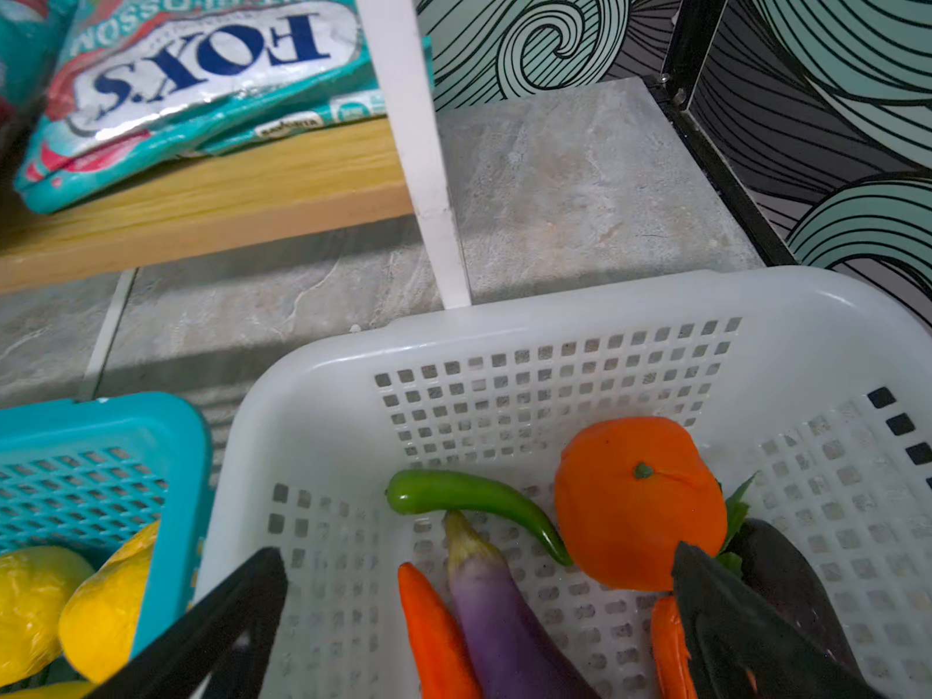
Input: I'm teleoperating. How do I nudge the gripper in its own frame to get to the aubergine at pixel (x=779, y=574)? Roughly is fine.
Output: 13 centimeters to the right; 7 centimeters down; 4 centimeters forward
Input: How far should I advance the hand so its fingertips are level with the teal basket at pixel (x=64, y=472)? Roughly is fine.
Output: 7 centimeters
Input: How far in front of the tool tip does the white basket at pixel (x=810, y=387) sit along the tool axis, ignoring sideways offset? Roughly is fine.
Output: 9 centimeters
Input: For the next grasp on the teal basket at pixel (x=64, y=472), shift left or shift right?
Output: Left
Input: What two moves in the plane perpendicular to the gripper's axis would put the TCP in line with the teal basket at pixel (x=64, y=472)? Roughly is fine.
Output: 18 centimeters to the left; 4 centimeters down
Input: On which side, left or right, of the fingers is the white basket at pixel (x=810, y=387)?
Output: Right
